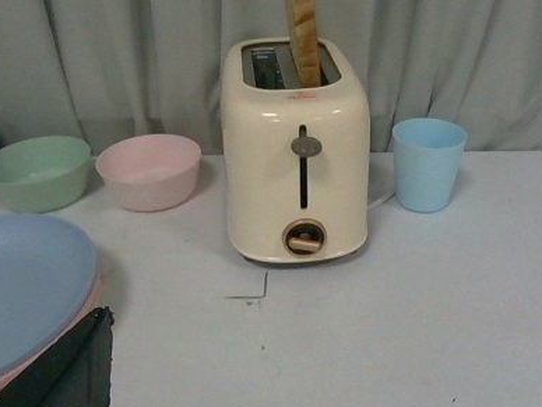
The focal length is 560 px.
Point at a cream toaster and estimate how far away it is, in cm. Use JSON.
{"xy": [296, 143], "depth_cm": 44.0}
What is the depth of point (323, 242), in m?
0.491
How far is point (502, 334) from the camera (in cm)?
44.1
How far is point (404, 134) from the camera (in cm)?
61.4
